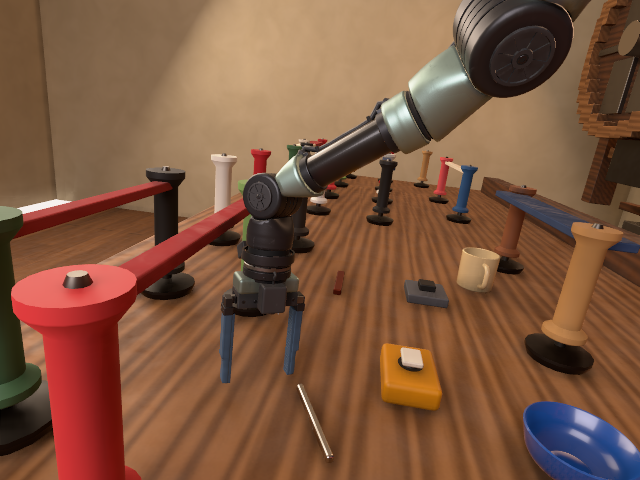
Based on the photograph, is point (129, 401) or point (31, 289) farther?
point (129, 401)

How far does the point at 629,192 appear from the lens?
3.85m

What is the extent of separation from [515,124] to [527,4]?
13.246ft

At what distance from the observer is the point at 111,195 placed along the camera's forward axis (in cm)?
57.4

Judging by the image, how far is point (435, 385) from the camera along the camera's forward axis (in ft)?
1.76

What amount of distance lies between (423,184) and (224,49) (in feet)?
8.53

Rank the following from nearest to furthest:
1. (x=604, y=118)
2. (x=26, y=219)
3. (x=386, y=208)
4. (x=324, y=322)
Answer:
(x=26, y=219) < (x=324, y=322) < (x=386, y=208) < (x=604, y=118)

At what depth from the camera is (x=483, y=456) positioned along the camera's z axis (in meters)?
0.47

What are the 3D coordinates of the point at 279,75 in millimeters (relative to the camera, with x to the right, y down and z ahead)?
(-409, -1661, 3959)

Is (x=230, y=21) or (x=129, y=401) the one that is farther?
(x=230, y=21)

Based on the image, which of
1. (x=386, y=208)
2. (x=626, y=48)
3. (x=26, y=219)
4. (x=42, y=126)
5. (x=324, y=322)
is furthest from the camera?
(x=42, y=126)

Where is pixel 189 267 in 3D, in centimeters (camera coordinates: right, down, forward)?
(-31.0, 6.5, 93.2)

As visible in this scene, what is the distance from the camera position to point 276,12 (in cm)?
380.3

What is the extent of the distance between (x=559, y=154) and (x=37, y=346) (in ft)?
14.37

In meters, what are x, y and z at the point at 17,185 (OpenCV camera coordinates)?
(-3.177, -0.572, 4.119)

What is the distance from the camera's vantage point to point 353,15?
3.73 meters

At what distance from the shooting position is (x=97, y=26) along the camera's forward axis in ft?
13.29

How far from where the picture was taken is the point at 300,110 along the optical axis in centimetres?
402.7

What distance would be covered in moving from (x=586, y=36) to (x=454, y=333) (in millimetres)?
4049

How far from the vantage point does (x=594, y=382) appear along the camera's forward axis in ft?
2.13

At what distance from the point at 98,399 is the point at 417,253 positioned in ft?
3.51

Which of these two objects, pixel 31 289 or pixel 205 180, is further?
pixel 205 180

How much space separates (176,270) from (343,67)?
141.45 inches
